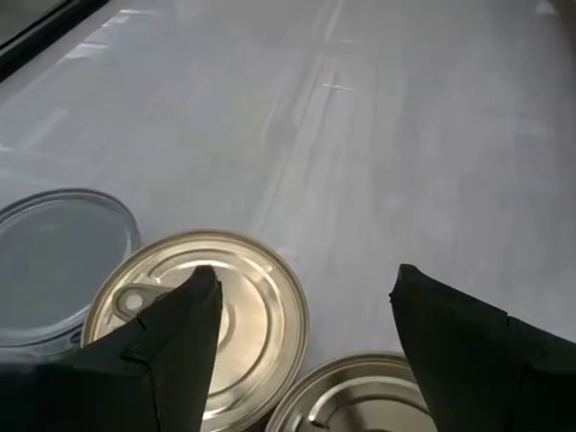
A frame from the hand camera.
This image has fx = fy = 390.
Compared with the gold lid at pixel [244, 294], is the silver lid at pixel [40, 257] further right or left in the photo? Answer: left
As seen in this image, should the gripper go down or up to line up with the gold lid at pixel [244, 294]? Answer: down
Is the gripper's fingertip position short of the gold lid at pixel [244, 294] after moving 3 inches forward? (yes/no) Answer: no
